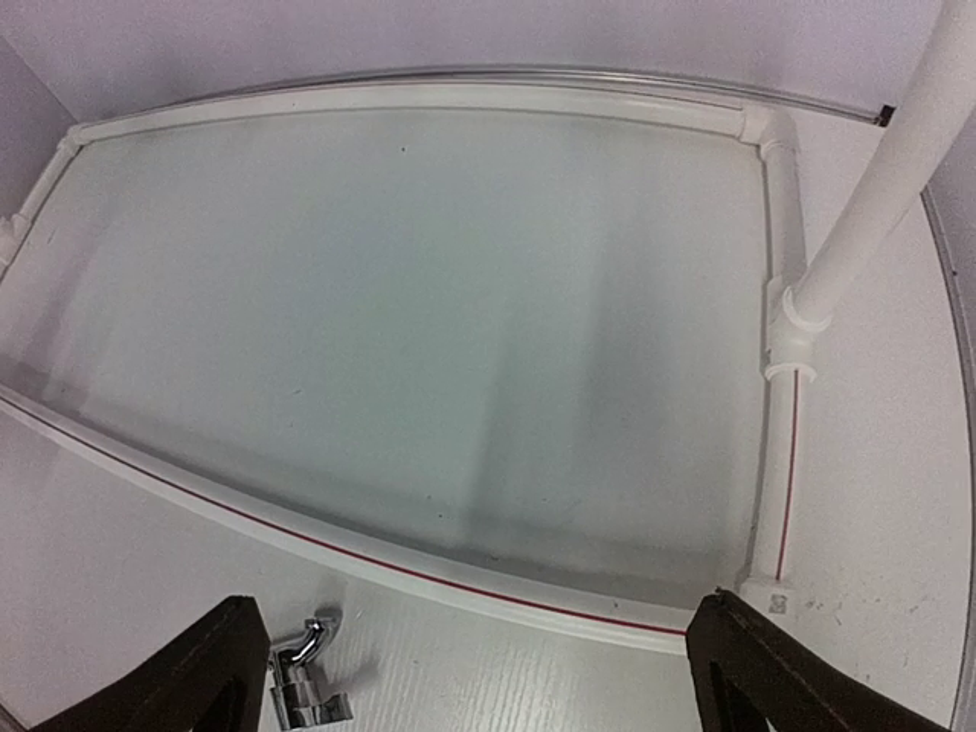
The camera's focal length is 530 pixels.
Q: In the OpenGL convention, where the camera looks down the negative z axis, which object has a z value nearer to zero, the small shiny silver faucet seen at 299,708 or the white fitting seen at 900,179?
Options: the white fitting | the small shiny silver faucet
A: the white fitting
Q: After a quarter turn counterclockwise, is the white fitting seen at 900,179 above or below the small shiny silver faucet seen at 299,708?
Options: above | below
A: above
Q: If a robot used the white fitting seen at 900,179's position as its estimate of where the small shiny silver faucet seen at 299,708 is, which way would that estimate be off in the image, right or left?
Options: right | left
A: right
Q: If the white fitting seen at 900,179 were moved to exactly where the small shiny silver faucet seen at 299,708 is, would it look bigger in the photo?
Options: yes | no
A: no
Q: In a Cartesian frame with y pointing up over the image, would subtracting the y of the white fitting seen at 900,179 from the y of the small shiny silver faucet seen at 299,708 give a negative or positive number?
Options: negative | positive
A: negative
